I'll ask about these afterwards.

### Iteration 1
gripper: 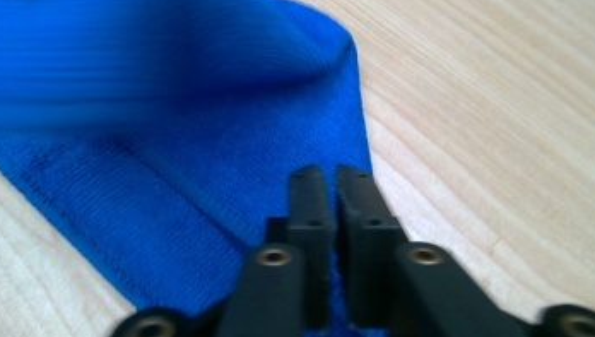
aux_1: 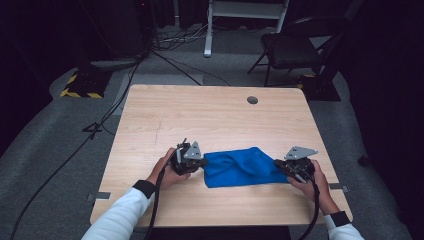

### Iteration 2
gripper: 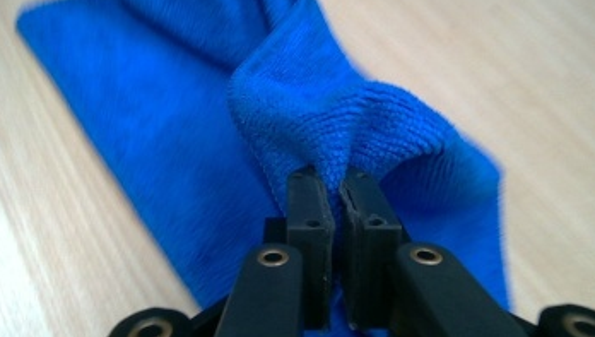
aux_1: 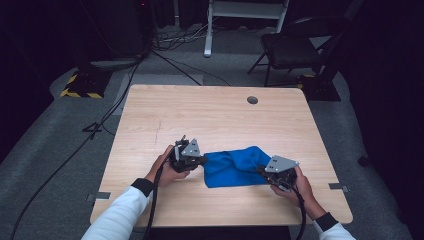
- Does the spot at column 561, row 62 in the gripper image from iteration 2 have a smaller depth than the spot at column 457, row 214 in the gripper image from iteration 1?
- No
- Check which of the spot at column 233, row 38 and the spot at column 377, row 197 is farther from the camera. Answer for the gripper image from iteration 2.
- The spot at column 233, row 38
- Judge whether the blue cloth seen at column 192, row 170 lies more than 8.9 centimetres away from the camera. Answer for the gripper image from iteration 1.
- Yes
